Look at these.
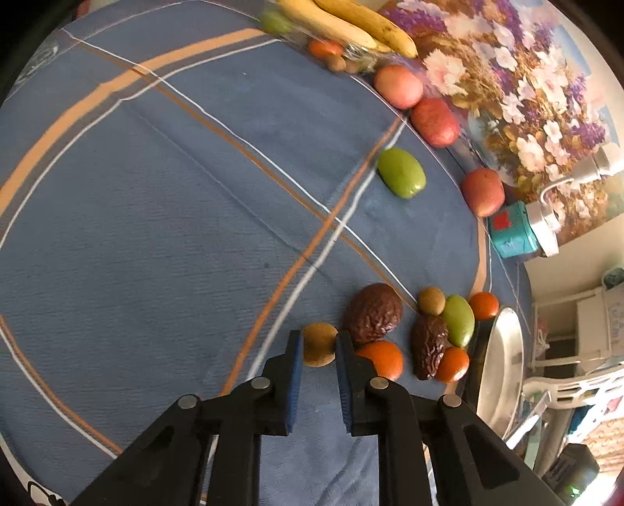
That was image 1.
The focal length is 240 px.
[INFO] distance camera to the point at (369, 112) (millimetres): 224
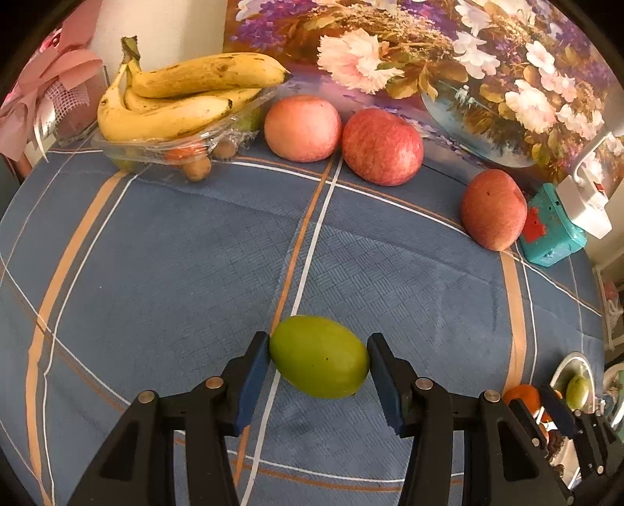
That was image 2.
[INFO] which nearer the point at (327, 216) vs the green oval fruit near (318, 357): green oval fruit near (318, 357)
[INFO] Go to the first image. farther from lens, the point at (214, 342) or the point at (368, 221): point at (368, 221)
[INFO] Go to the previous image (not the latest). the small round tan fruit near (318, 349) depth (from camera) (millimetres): 124
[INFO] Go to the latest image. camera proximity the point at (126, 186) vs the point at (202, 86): point at (202, 86)
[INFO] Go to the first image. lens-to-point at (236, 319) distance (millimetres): 121
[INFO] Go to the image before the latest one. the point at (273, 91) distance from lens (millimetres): 165
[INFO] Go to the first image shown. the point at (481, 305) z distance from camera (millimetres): 227
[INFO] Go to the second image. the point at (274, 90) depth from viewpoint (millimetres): 175
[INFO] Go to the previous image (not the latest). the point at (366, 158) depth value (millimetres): 199
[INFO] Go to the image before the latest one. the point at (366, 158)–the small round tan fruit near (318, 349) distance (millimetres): 172
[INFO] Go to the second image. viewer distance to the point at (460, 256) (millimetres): 184
